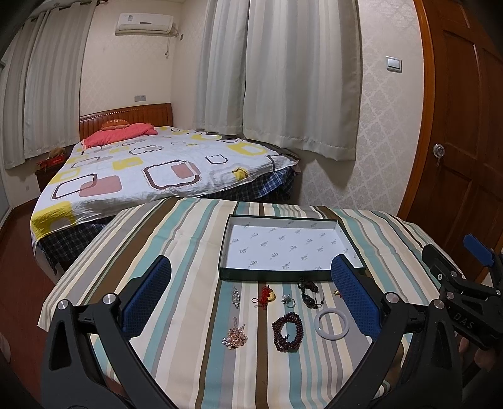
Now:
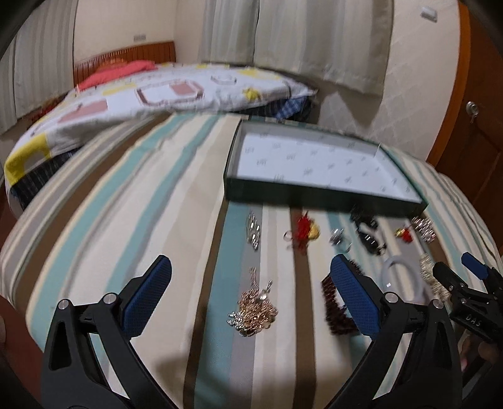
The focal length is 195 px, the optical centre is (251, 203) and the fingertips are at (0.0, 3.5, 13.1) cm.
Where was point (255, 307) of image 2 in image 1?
[235, 335]
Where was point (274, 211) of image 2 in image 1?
[248, 285]
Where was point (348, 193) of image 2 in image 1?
[299, 271]
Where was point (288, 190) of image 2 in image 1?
[258, 273]
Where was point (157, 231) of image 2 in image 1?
[180, 300]
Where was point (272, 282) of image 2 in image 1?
[245, 324]
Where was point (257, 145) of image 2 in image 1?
[240, 236]
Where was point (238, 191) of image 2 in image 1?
[227, 275]
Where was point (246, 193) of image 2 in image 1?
[232, 276]
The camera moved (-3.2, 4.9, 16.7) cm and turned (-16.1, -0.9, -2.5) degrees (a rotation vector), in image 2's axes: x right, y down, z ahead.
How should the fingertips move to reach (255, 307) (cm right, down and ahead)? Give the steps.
Match in image 1: (235, 335)
Lens distortion: too large to triangulate
Estimated depth ≈ 14.5 cm
Right of the camera ≈ 0.3 cm
Down from the camera ≈ 8.7 cm
Offset = (right, down, depth) - fingertips = (0.3, 8.7, 14.5) - (0.0, 3.5, 13.1) = (0.3, 5.2, 1.4) cm
Between the fingers? no
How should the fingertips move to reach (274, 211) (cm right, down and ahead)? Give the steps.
Match in image 1: (248, 285)
Lens distortion: small
Corrected for the turn = (248, 285) rotated by (16.1, 0.9, 2.5) degrees = (249, 226)
Disparity in x = 249 - 274 = -25 px
Pixels from centre = 249 - 251 = -2 px
Depth = (focal length × move right - pixels from centre × move ahead) / disparity = (195 × (-3.2) - (-2) × 16.7) / (-25) = (-624 - (-33.4)) / (-25) = -590.6 / (-25) = 23.6 cm
Right of the camera = (x - centre x) × depth / focal length = (274 - 251) × 23.6 / 195 = 2.8 cm
Down from the camera = (y - centre y) × depth / focal length = (211 - 203) × 23.6 / 195 = 1.0 cm
Offset = (right, down, depth) - fingertips = (2.8, 1.0, 23.6) - (0.0, 3.5, 13.1) = (2.8, -2.5, 10.5) cm
Between the fingers? no
